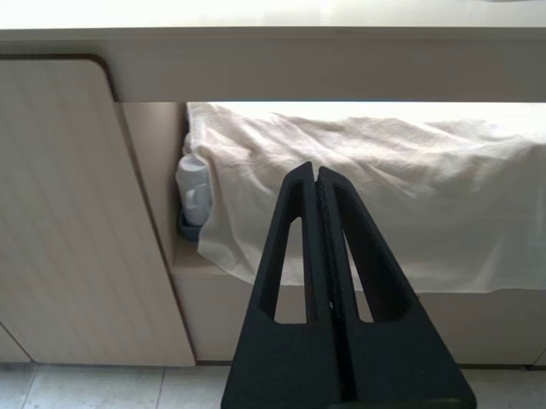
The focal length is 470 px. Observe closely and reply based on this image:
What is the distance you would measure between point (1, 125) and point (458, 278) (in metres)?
0.80

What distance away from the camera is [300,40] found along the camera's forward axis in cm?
54.7

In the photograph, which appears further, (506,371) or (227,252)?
(506,371)

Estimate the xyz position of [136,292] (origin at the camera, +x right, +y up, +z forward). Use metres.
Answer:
(-0.267, -0.173, 0.929)

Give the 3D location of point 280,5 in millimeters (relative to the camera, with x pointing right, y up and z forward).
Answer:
(9, 245, 579)

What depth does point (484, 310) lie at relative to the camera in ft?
3.20

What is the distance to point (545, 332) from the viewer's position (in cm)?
103.5

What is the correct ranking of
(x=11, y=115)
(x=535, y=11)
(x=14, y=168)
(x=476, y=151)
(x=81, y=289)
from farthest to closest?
(x=81, y=289) > (x=476, y=151) > (x=14, y=168) > (x=11, y=115) > (x=535, y=11)

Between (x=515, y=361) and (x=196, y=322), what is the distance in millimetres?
766

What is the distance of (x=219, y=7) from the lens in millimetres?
579

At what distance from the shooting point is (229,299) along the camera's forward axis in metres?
0.97

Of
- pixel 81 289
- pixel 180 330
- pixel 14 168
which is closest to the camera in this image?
pixel 14 168

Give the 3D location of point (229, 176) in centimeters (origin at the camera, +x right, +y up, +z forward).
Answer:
(-8.0, 5.2, 86.8)

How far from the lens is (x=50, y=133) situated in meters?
0.64

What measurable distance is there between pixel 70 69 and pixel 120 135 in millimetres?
108

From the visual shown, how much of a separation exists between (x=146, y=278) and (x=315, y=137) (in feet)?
1.36

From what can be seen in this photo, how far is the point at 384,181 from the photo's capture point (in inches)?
33.73

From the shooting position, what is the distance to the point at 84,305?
966 mm

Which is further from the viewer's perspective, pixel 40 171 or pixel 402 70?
pixel 40 171

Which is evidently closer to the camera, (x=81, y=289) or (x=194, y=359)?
(x=81, y=289)

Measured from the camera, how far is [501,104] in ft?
2.87

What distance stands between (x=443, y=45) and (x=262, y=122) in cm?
40.5

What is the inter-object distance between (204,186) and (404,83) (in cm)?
42.1
